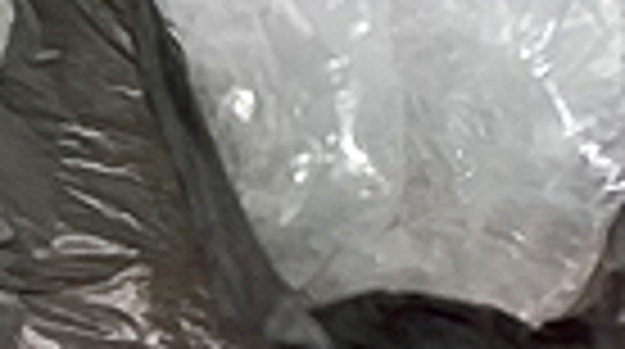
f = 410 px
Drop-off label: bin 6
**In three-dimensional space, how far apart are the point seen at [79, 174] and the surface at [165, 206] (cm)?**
Roughly 3.2 centimeters.

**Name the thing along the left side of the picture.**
It is dark, wrinkled, shiny plastic, possibly part of a bag.

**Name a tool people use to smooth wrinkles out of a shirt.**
A clothes iron.

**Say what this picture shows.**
It is a blurry close-up of shiny, crinkled plastic, with a pale, see-through area surrounded by darker plastic.

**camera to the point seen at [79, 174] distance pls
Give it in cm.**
Roughly 14.7 centimeters.

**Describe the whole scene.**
A pale, translucent plastic surface with bright glints fills the middle and upper right. Dark grey-brown wrinkled plastic runs down the left side, and a dark edge runs along the bottom. The picture is blurry, so it is hard to tell what else may be inside or underneath.

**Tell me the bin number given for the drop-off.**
The drop-off is bin 6.

